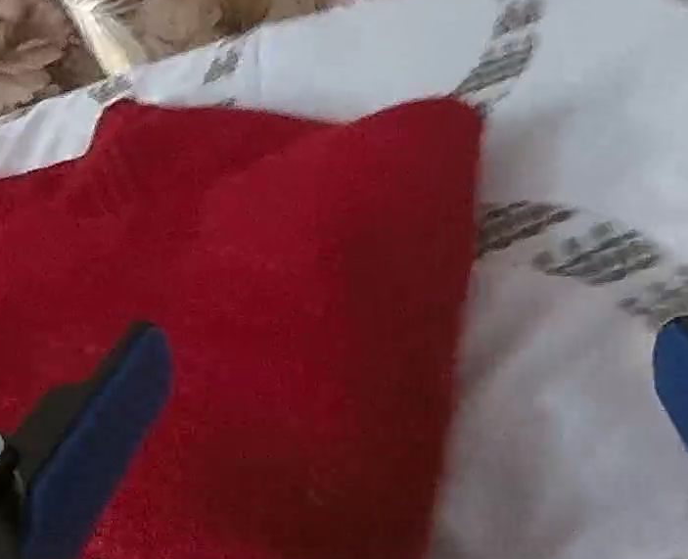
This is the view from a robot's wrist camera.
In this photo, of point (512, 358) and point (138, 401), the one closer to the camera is point (138, 401).
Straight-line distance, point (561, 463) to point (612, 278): 2 in.
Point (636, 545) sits 5 in from the camera.
